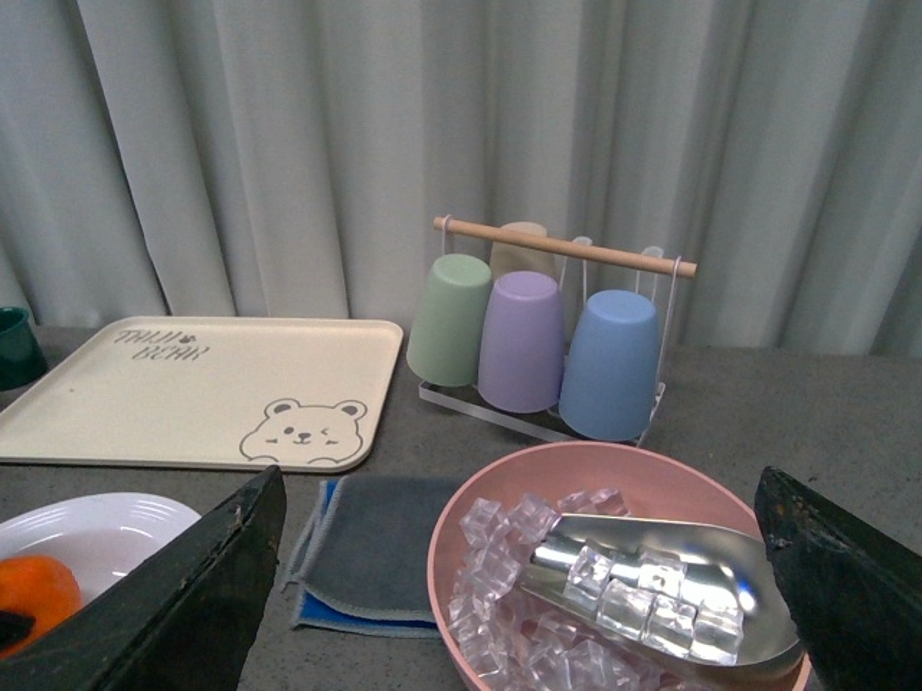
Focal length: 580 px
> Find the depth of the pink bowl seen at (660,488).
around 15.2 inches
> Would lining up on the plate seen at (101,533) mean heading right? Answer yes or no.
no
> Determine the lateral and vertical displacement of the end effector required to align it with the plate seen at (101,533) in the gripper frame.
left: 11.0 inches and down: 10.3 inches
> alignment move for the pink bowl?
right: 4.9 inches and down: 8.0 inches
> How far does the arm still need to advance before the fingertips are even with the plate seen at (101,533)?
around 8.8 inches
